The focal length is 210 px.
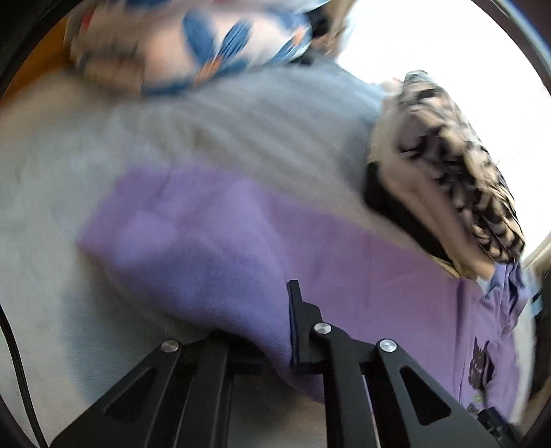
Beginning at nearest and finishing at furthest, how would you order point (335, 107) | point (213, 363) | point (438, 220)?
point (213, 363), point (438, 220), point (335, 107)

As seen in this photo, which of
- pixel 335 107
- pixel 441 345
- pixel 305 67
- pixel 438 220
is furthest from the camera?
pixel 305 67

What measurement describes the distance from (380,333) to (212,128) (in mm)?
271

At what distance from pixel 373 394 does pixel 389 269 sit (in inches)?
6.01

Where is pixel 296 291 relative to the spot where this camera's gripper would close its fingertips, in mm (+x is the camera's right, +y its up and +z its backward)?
(12, 5, 23)

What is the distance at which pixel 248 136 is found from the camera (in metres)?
0.230

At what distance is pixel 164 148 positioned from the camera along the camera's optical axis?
0.600ft

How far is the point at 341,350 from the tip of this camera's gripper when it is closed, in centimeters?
7.1

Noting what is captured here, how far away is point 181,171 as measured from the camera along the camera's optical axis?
0.172m

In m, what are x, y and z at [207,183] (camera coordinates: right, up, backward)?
(-0.055, 0.042, -0.165)

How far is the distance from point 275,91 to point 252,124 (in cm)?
15.3

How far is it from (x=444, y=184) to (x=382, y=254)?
0.332 ft

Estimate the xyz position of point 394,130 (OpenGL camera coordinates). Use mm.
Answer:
(118, 102, -166)

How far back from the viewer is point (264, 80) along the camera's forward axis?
357 mm

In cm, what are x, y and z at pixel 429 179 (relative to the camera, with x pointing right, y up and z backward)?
(15.8, 5.6, -17.0)

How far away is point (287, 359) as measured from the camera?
0.070 m

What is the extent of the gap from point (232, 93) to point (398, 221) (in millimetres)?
315

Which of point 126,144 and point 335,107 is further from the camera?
point 335,107

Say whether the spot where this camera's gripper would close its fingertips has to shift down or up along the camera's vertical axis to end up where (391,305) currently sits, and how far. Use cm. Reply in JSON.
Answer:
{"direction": "down", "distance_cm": 2.9}

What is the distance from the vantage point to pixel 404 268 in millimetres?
190

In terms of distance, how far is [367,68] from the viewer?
2.570ft

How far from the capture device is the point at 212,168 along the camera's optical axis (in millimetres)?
184

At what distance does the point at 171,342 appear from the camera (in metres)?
0.067

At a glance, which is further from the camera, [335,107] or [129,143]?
[335,107]

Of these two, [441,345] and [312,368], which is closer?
[312,368]

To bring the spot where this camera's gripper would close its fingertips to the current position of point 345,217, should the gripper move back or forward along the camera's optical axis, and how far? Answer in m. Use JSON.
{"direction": "forward", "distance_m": 0.077}

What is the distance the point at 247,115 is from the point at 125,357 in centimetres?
29.7
